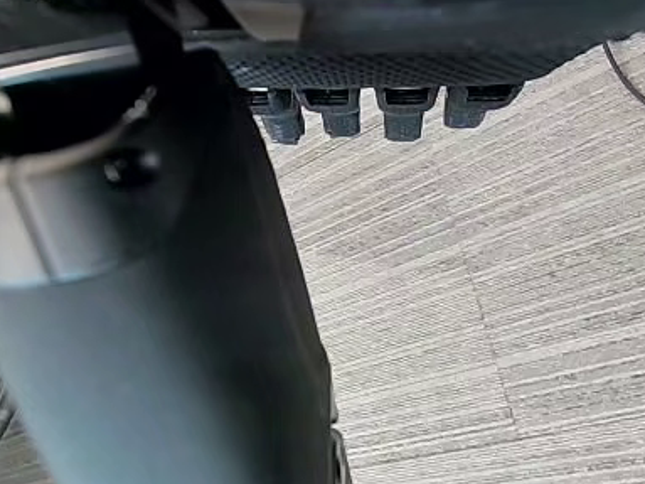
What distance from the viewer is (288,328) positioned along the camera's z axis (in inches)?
2.34

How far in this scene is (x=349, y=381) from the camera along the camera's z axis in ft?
2.575

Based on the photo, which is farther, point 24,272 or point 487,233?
point 487,233

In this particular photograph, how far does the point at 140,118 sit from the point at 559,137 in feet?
2.231

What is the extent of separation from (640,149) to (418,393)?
42.8 cm

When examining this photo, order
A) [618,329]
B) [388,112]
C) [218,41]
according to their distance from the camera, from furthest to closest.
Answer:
[618,329], [388,112], [218,41]

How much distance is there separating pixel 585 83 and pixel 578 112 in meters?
0.038

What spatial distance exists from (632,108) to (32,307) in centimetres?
68.9

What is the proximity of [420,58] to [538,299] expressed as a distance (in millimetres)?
620

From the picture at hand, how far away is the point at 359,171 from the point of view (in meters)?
0.830

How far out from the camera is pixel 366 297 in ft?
2.575

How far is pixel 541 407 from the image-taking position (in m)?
0.608

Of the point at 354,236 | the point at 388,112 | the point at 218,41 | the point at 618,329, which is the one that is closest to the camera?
the point at 218,41

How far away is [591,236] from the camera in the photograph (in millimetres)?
593

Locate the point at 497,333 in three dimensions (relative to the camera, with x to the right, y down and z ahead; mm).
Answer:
(228, 119, 651)

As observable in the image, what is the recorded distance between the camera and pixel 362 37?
6.2 centimetres

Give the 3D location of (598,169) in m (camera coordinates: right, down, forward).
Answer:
(0.340, -0.090, 0.596)

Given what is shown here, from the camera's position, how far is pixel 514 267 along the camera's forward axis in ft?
2.126

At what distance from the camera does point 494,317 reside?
0.657 meters

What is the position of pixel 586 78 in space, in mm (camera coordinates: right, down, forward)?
(339, -211, 619)

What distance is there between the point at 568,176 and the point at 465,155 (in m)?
0.148

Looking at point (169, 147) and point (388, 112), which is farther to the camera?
point (388, 112)
